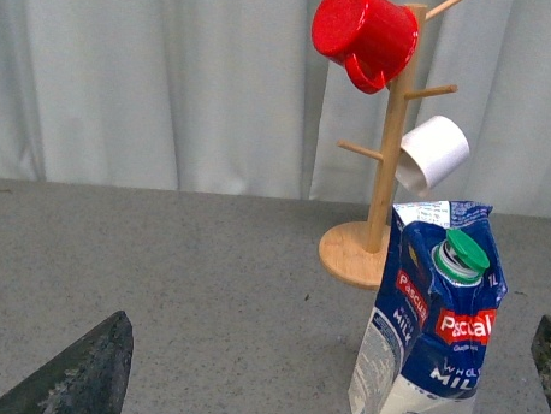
Tell which is farther away: point 397,404 or point 159,190.

point 159,190

How far is point 173,10 from the red mug at pixel 363,33?

31.5 cm

which is deeper point 472,276 or point 172,125

point 172,125

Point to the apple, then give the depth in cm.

not found

What's the distance from my viewpoint to the milk?

27.7 cm

